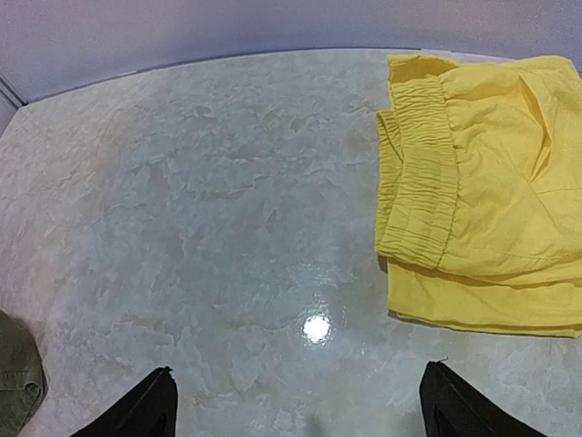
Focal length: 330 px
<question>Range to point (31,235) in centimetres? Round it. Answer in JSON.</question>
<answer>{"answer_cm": 38}</answer>
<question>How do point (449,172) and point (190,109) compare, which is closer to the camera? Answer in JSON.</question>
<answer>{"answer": "point (449,172)"}</answer>
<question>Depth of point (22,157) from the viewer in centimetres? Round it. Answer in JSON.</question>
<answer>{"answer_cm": 48}</answer>
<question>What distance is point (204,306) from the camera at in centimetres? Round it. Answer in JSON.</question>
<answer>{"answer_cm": 28}</answer>
